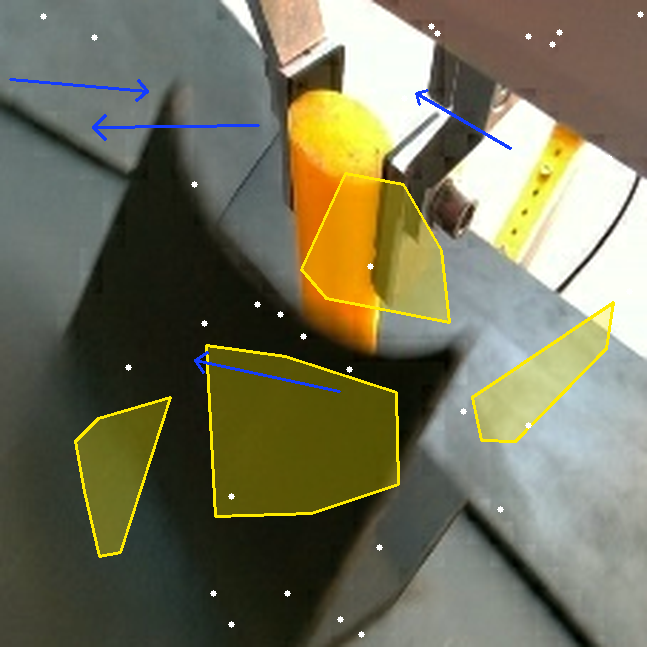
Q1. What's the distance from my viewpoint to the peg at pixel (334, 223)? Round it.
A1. The depth is 5 inches.

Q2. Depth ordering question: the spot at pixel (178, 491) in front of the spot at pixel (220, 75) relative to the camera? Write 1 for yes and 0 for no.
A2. 1

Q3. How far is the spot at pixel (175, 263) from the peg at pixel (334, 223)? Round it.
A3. Around 2 inches.

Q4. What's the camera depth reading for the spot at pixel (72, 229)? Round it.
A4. It's about 9 inches away.

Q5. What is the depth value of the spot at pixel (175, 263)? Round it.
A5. About 5 inches.

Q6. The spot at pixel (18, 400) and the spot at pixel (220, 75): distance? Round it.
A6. Just about 16 inches.

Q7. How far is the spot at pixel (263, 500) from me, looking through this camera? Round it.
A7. It's 4 inches away.

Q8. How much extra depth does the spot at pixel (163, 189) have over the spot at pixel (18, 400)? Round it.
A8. Something like 1 inch.

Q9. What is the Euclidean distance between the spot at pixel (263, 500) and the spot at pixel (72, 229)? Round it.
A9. Roughly 7 inches.

